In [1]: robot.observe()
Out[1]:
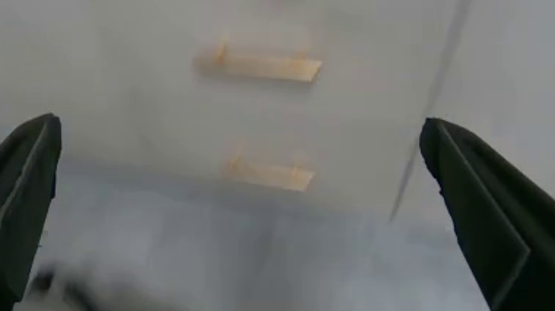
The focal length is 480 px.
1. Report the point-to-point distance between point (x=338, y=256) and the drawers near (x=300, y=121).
about 263 mm
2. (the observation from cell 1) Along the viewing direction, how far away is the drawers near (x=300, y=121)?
about 707 mm
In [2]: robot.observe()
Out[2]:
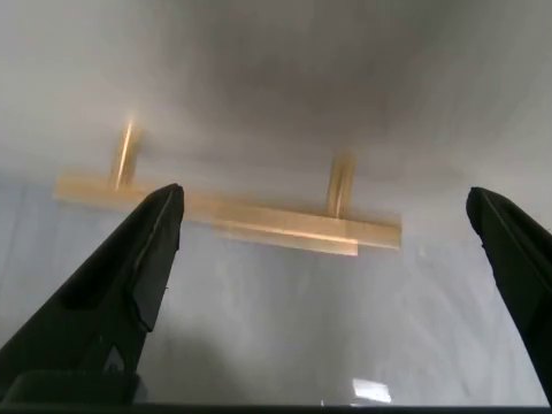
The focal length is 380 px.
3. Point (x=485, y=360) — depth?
about 516 mm
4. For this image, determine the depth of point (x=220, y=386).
about 561 mm
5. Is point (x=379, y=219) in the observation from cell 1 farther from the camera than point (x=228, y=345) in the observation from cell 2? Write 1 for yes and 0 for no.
1
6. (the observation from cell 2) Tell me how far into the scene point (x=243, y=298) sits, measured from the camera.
about 560 mm
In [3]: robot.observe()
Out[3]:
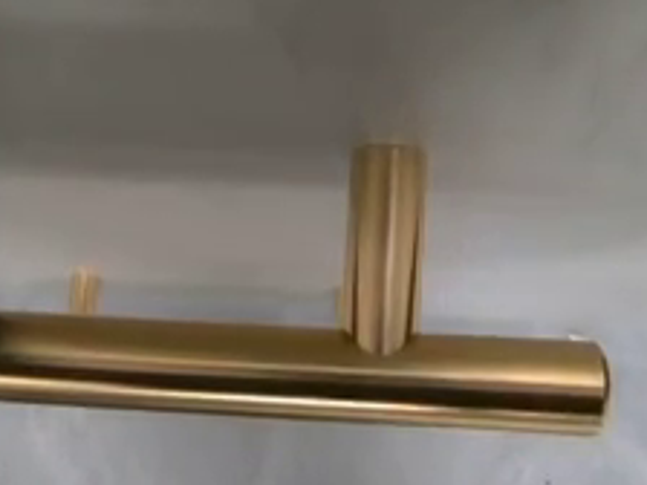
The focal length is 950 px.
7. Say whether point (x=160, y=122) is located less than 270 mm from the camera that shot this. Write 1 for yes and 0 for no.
1
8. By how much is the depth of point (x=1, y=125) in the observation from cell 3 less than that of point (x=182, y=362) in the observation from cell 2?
428 mm
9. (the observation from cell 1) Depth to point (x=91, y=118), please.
about 830 mm
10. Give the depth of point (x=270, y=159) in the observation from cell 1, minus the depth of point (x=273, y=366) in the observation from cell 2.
257 mm
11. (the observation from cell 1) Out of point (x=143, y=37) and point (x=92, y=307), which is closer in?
point (x=143, y=37)
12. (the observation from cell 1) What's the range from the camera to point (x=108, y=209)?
about 880 mm
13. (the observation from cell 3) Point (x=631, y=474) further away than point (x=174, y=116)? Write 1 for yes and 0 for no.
1
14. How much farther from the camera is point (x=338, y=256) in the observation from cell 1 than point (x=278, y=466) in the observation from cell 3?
308 mm
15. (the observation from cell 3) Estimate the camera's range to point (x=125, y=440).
about 529 mm
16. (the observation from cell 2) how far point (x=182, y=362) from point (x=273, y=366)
about 135 mm
